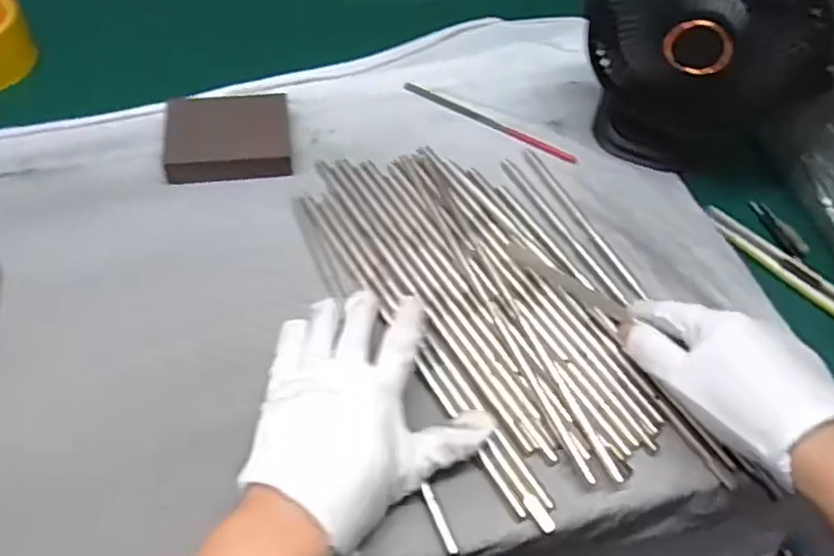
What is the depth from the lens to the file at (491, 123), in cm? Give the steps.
Opposite edges: (404, 83), (577, 161)
Physical size across the line of sight ≈ 16.3 cm
Size in pixels = sqrt((577 - 404)^2 + (161 - 83)^2) = 190 px
Focal length ≈ 650 px
Distance from the camera = focal length * physical size / size in pixels = 650 * 16.3 / 190 = 55.8 cm
